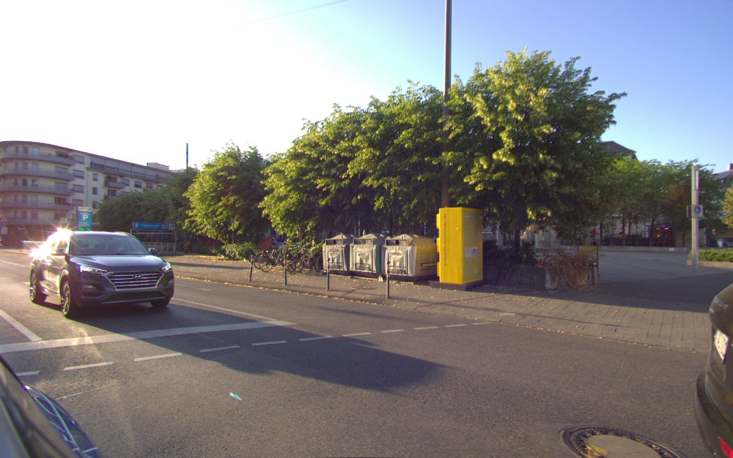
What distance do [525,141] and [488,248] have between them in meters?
3.82

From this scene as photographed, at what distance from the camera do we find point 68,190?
73.1 m

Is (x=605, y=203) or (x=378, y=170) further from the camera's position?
(x=378, y=170)

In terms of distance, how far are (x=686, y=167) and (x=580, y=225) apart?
54.1 meters

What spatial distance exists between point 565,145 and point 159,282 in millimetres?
10704

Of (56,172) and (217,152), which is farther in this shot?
(56,172)

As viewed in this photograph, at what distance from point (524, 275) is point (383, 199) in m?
5.38

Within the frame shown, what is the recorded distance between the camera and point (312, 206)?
17584mm

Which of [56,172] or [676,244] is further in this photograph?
[56,172]

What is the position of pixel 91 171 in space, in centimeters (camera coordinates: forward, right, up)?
(7745, -5482, 1108)

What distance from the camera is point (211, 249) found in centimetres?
3082

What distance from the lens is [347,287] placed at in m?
12.5

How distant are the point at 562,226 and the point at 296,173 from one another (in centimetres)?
1102

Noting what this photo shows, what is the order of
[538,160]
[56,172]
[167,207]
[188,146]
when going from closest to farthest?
[538,160] < [188,146] < [167,207] < [56,172]

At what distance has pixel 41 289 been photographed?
843 centimetres

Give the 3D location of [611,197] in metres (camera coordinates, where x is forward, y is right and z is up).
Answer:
(11.58, 7.61, 0.89)

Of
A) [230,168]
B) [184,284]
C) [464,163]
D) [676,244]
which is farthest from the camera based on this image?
[676,244]

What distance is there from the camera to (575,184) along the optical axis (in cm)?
1110

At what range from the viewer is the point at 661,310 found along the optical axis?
8.93 metres

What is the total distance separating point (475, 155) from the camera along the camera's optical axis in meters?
12.4

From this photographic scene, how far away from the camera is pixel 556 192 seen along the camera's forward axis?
10.6m

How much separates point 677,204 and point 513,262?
52.7m

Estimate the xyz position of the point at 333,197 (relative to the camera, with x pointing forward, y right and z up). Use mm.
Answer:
(15819, -1158, 1204)
